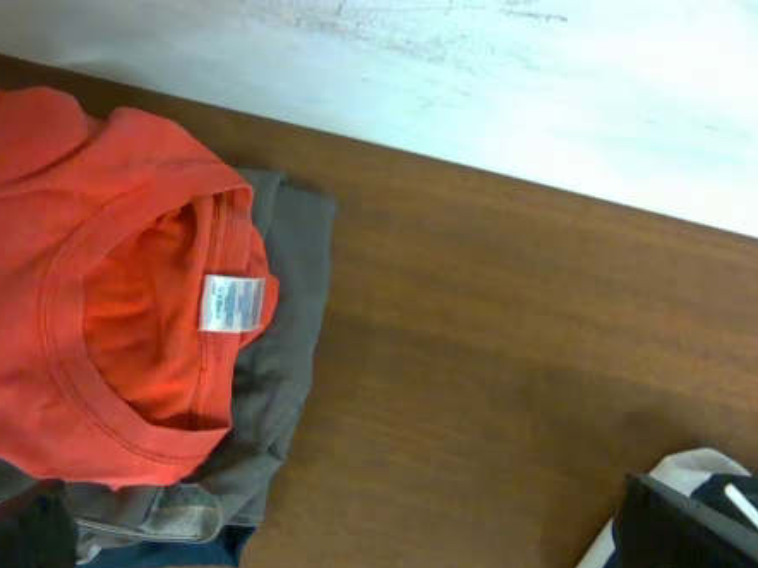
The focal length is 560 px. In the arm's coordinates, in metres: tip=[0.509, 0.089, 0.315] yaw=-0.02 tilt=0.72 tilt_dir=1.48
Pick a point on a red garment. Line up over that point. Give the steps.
Red garment: pixel (33, 345)
Going straight down, the gripper lands at: (318, 471)
Gap right in the image ≈ -0.163 m
Gap up in the image ≈ 0.069 m
Image right, in the arm's axes = (cos(yaw), sin(yaw)) = (cos(-0.02), sin(-0.02)) = (1.000, -0.020)
Image up, in the arm's axes = (-sin(yaw), cos(yaw)) = (0.020, 1.000)
Move = gap right × image right + gap up × image up = -0.163 × (1.000, -0.020) + 0.069 × (0.020, 1.000) = (-0.162, 0.072) m
Goal = tip + move = (0.509, 0.089) + (-0.162, 0.072) = (0.347, 0.161) m
Length of the move = √((-0.162)² + 0.072²) = 0.177 m
Lined up already (within 0.02 m)? 0.177 ≥ 0.02, so no
